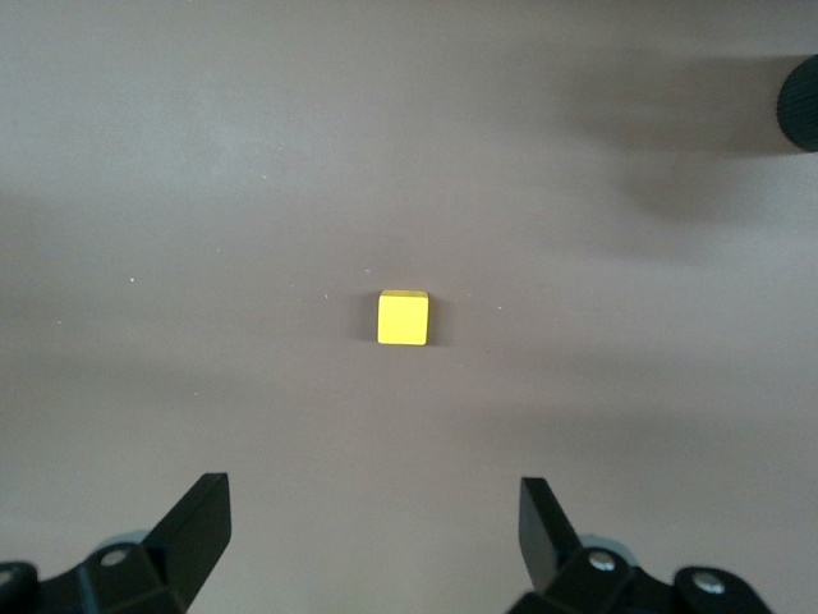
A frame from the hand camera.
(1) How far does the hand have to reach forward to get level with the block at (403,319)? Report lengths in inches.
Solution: 13.3 in
